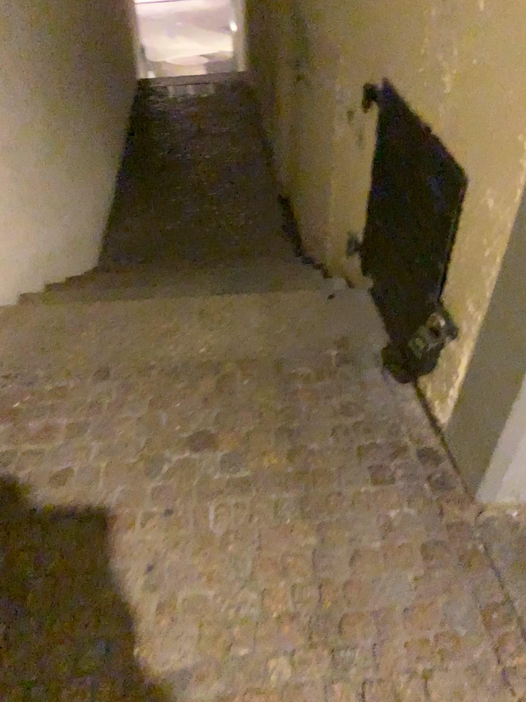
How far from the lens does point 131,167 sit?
4973 millimetres

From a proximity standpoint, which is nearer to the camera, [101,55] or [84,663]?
[84,663]

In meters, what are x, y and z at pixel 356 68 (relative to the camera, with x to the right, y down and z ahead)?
(0.34, -0.98, 2.06)

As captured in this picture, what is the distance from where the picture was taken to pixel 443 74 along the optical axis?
133 centimetres

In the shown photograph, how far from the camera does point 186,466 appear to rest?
146 cm

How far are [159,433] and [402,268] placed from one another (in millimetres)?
853

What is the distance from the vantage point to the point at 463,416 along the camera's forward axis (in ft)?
4.31

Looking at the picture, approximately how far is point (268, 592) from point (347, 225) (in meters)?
1.56

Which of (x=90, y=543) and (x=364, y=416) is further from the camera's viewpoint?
(x=364, y=416)

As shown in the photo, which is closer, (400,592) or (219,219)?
(400,592)

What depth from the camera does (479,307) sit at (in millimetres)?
1174

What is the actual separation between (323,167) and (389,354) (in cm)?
148

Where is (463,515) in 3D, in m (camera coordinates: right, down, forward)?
(0.46, 0.40, 1.33)

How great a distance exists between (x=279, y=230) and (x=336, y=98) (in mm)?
1731

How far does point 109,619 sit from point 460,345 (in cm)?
98

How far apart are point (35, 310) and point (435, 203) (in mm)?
1357

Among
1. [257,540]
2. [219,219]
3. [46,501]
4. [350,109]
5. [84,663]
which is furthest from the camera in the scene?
[219,219]

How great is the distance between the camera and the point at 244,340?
1823 millimetres

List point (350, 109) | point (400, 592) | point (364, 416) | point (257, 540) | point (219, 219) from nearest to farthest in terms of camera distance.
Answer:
1. point (400, 592)
2. point (257, 540)
3. point (364, 416)
4. point (350, 109)
5. point (219, 219)

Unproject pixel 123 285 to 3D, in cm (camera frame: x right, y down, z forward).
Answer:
(-53, -22, 222)

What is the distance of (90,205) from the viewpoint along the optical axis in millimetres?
3598

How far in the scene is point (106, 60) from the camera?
181 inches

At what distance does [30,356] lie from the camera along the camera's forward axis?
5.90 feet
